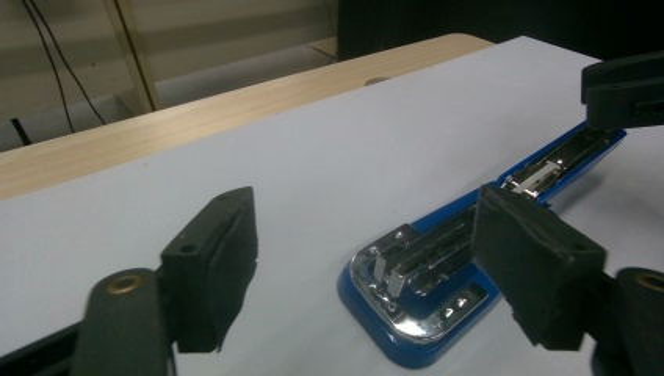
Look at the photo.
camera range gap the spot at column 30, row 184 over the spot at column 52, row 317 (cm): 9.1
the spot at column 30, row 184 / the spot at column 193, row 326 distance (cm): 25.7
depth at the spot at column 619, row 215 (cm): 21.5
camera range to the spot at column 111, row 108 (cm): 125.3
